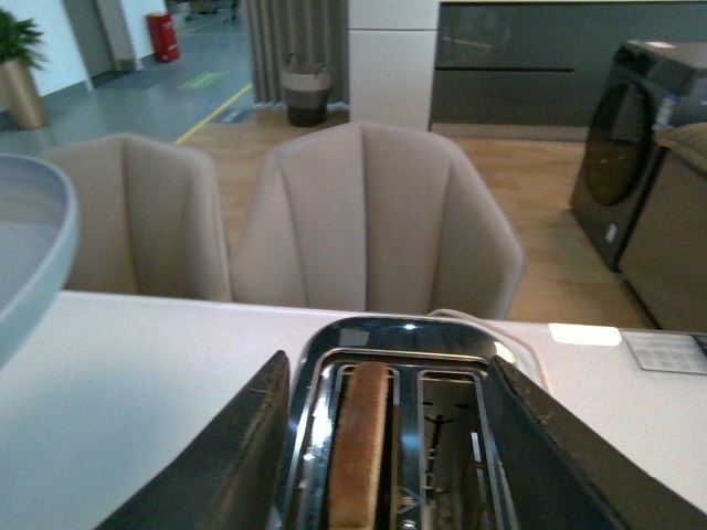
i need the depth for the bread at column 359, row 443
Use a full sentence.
The bread at column 359, row 443 appears at a camera distance of 214 millimeters.
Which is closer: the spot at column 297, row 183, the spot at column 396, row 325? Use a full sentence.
Looking at the spot at column 297, row 183 and the spot at column 396, row 325, the camera sits closer to the spot at column 396, row 325.
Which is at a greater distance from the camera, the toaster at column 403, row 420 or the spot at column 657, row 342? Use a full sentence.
Between the toaster at column 403, row 420 and the spot at column 657, row 342, the one lying at greater depth is the spot at column 657, row 342.
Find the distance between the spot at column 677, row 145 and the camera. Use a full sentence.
The photo places the spot at column 677, row 145 at a depth of 1534 millimeters.
